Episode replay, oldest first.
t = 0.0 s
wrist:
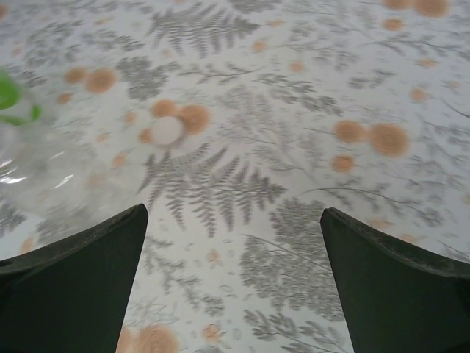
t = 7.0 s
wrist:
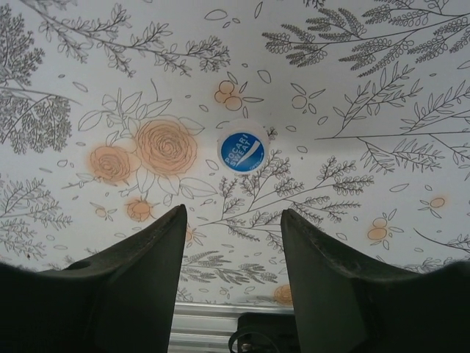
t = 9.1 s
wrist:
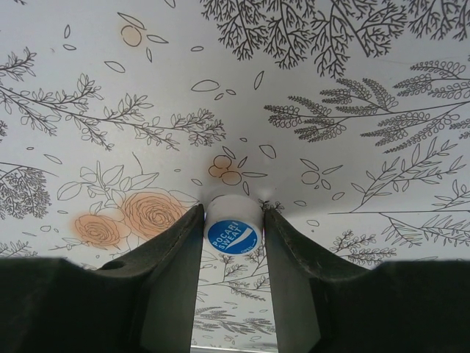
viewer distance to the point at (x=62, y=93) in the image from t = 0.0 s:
38.2 centimetres
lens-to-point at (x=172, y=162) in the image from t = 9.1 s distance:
13.7 centimetres
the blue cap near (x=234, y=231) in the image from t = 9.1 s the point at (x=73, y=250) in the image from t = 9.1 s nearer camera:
The blue cap near (x=234, y=231) in the image from t = 9.1 s
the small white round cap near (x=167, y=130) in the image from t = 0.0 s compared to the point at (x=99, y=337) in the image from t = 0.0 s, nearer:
The point at (x=99, y=337) in the image from t = 0.0 s
